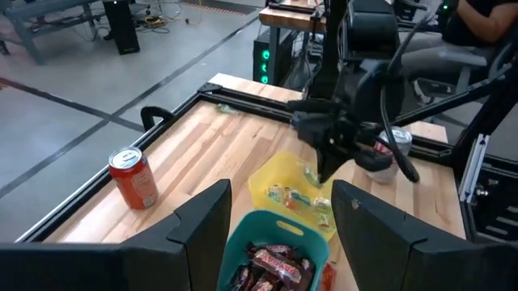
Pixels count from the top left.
(1) If the robot picked up the yellow bin located at (285, 172), would it need to carry it left or right to reach the silver can located at (387, 176)?
Solution: right
(2) Which is it in the photo: is the red can located at (130, 170) to the left or to the right of the yellow bin located at (285, 172)?
Solution: left
